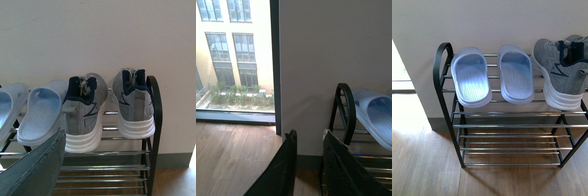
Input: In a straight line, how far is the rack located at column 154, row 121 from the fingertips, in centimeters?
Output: 26.5cm
